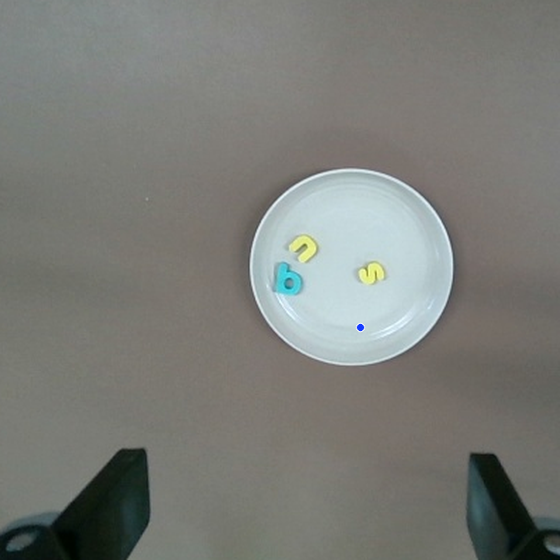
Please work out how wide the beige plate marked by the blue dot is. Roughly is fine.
0.20 m
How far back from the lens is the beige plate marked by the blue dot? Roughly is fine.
0.57 m
